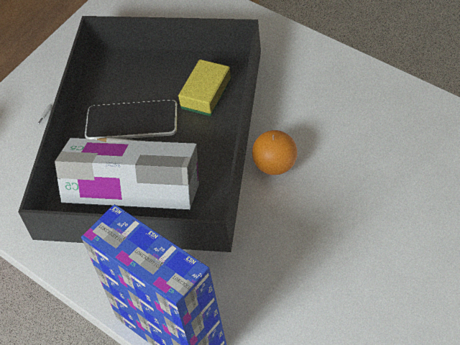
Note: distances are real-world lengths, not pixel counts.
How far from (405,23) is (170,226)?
55.64 inches

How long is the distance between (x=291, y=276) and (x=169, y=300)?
0.944 feet

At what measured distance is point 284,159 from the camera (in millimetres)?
1274

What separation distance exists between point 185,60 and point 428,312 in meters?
0.602

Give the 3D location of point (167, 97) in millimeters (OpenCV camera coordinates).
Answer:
(-104, -124, 1429)

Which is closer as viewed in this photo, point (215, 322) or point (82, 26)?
point (215, 322)

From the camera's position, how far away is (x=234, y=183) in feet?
4.082

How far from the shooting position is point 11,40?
1.468 meters

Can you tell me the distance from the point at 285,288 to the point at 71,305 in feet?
1.005

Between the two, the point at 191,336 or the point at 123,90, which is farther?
the point at 123,90

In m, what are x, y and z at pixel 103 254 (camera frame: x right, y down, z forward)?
(-0.148, 0.095, 1.011)

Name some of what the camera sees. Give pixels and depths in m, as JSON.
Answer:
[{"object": "phone", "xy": [132, 120], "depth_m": 1.395}, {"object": "sponge", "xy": [205, 88], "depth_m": 1.388}]

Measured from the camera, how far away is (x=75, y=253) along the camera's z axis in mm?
1267

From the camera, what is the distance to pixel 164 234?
1.227 meters

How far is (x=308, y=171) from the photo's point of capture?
51.77 inches

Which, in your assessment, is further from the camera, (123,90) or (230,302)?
(123,90)

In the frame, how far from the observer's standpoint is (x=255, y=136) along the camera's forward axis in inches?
53.77

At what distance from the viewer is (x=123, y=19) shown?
144.8cm
